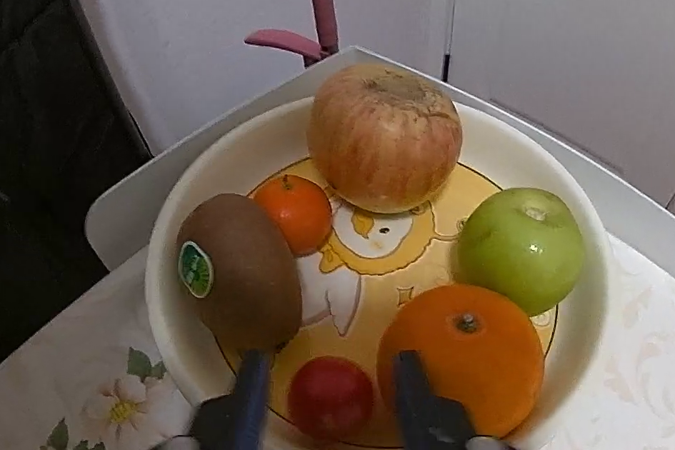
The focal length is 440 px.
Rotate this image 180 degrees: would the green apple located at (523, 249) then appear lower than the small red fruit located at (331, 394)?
yes
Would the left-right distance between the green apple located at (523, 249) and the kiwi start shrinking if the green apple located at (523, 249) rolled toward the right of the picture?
no
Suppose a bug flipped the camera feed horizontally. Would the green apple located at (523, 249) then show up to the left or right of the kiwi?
left
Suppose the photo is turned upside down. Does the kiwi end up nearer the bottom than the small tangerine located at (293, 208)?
no
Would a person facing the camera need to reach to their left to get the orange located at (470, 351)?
yes
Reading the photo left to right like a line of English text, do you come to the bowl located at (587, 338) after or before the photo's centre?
after
